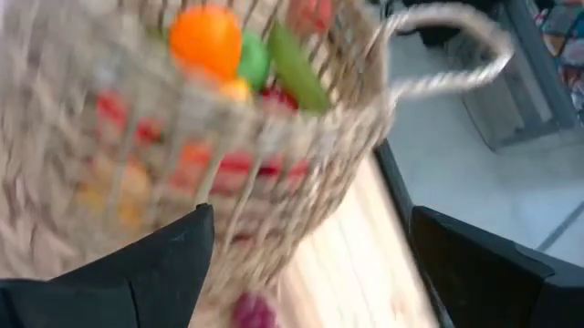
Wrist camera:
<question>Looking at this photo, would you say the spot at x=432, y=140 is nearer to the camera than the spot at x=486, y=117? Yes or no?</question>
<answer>Yes.</answer>
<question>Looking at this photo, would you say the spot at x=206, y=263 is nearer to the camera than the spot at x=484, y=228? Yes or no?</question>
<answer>Yes.</answer>
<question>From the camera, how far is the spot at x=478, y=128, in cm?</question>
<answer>240 cm.</answer>
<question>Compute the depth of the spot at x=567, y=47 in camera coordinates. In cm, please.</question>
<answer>207 cm.</answer>
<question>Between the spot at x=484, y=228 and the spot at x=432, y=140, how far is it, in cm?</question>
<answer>73 cm.</answer>
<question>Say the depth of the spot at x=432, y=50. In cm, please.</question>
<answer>238 cm.</answer>
